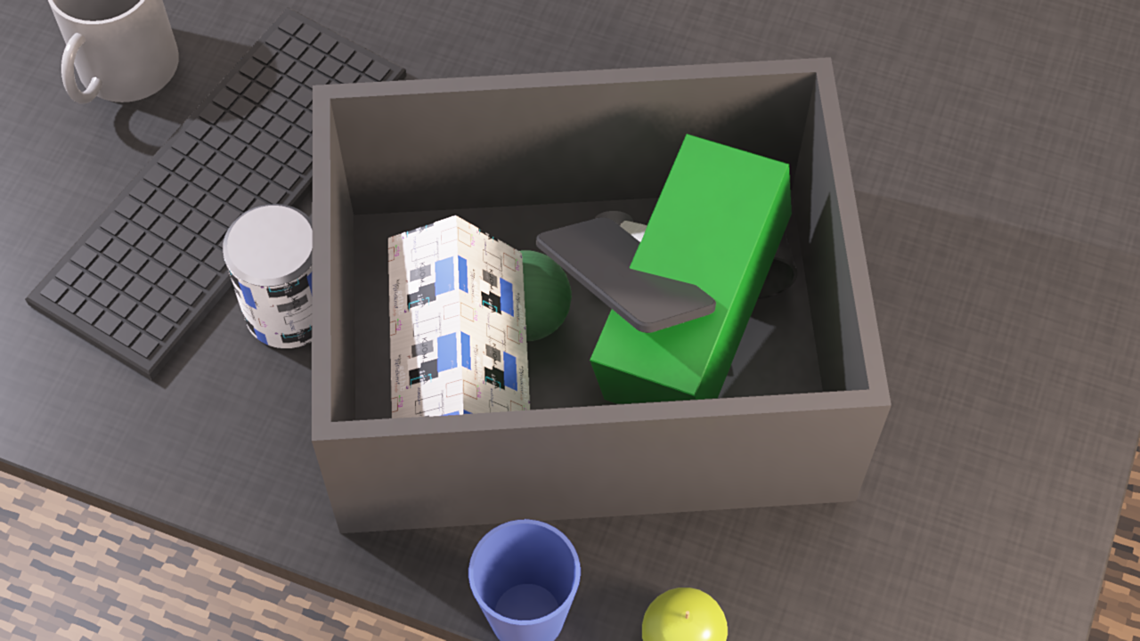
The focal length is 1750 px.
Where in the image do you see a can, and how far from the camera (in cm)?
(272, 272), 133.1 cm

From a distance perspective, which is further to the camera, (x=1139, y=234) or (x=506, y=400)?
(x=1139, y=234)

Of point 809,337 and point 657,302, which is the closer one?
point 657,302

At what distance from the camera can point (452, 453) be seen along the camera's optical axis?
1.231m

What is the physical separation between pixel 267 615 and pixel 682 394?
1127mm

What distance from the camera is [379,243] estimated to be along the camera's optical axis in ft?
4.817

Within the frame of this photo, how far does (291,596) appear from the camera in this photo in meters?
2.246

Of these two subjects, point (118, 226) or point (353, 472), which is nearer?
point (353, 472)

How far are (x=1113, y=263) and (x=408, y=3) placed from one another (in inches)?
26.06

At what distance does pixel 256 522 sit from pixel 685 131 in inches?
18.04

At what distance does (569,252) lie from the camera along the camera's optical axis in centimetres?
130.8

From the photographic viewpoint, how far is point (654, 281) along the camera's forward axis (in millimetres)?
1282

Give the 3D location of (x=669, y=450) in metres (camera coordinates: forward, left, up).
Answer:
(1.251, -0.071, -0.093)

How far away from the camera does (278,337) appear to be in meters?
1.403

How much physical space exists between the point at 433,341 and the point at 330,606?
3.429ft

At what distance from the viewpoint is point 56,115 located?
1534 millimetres

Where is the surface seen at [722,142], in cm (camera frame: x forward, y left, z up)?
(142.4, -12.4, 14.5)

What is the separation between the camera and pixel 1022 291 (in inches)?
57.09
